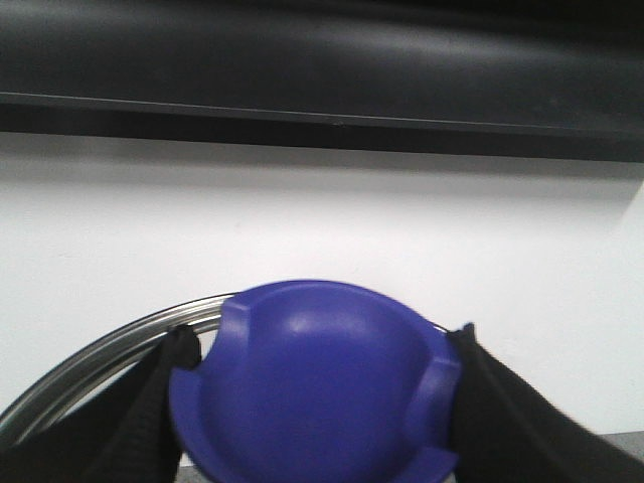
- How far is the surface at column 546, row 386 from me, looking through this camera in cm?
- The surface at column 546, row 386 sits about 50.0 cm away.
- What's the depth of the surface at column 592, row 179 in this frame in cm?
- Close to 43.9 cm.
- So is the surface at column 152, row 77 further from the camera than 10 cm, would you say?
- yes
- Any idea how far the surface at column 264, row 108 is from the surface at column 546, row 386 in cm?
- It comes to 39.9 cm.
- How much farther from the camera is the surface at column 373, row 225 than the surface at column 295, row 330 in cm?
- It's 29.8 cm farther away.
